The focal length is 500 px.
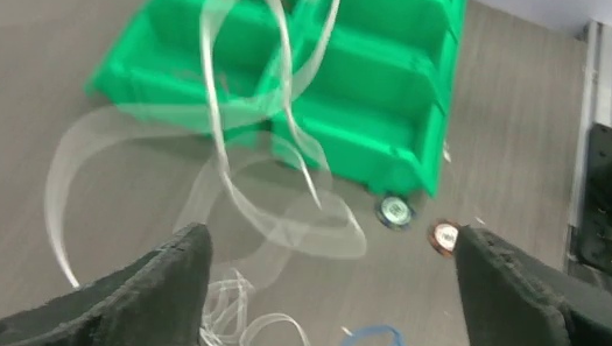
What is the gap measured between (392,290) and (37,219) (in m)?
0.328

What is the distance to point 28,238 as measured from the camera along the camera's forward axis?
46.1 cm

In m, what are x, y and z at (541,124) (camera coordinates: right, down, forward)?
(0.292, -0.061, 0.600)

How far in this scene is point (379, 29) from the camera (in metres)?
0.631

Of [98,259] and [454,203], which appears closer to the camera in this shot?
[98,259]

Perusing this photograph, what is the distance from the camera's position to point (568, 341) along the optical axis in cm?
7.5

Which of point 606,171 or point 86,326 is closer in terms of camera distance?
point 86,326

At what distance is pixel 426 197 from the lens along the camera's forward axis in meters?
0.527

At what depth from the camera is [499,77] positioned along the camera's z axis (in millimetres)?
634

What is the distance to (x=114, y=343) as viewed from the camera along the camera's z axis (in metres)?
0.086

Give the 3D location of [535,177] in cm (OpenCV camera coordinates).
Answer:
(26.4, 0.5, 55.7)

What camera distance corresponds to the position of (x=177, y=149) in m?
0.524

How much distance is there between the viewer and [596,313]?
7.6cm

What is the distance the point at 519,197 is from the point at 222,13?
375 millimetres

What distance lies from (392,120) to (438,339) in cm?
24.7

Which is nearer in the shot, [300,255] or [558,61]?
[300,255]

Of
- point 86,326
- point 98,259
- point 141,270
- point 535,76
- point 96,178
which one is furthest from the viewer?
point 535,76

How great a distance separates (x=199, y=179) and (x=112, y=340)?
0.429 metres

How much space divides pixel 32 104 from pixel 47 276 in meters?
0.190

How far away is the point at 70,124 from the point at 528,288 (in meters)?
0.521

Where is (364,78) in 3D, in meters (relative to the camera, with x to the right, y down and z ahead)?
(0.064, -0.102, 0.543)

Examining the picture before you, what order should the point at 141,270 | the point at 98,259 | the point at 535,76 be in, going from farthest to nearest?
the point at 535,76, the point at 98,259, the point at 141,270

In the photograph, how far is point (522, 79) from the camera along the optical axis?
638mm
